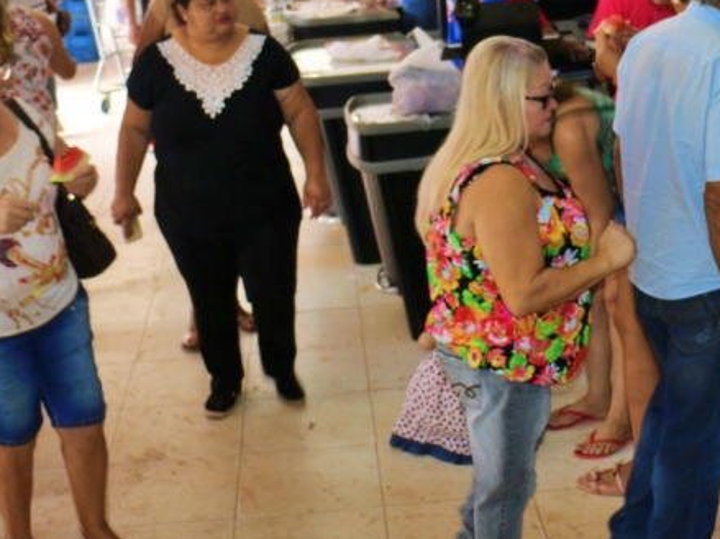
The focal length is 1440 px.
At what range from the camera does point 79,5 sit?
12.3 m

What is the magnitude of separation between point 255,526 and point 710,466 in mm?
1388

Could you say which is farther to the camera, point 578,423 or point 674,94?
point 578,423

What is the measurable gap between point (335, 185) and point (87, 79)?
19.0 ft

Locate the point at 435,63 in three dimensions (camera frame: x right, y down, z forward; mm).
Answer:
(274, -749, 5187)

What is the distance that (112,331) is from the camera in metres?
5.86

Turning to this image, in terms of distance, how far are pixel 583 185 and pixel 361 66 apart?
2.94 meters

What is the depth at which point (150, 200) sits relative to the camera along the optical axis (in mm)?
7934

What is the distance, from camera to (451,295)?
3.10m

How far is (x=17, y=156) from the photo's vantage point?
345cm

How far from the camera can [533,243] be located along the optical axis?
9.56 feet

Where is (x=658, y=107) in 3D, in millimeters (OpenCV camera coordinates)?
(652, -354, 3111)

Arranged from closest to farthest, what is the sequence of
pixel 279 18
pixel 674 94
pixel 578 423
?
1. pixel 674 94
2. pixel 578 423
3. pixel 279 18

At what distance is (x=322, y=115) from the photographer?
237 inches

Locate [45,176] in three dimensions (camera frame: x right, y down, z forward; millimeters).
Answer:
(-760, -227, 3502)

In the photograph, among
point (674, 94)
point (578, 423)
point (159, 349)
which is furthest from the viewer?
point (159, 349)

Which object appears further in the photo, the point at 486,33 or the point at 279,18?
the point at 279,18

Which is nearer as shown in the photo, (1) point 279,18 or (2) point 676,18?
(2) point 676,18

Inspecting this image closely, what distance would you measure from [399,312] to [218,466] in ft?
4.93

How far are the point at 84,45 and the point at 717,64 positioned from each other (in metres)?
9.90

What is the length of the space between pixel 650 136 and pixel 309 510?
5.44 ft

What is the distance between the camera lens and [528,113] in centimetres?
302

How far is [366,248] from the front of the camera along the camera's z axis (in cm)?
640
